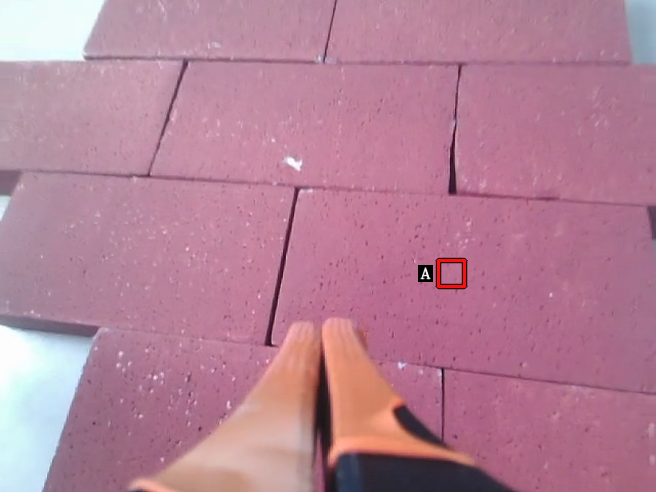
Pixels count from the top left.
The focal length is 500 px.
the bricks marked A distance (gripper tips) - 23 centimetres
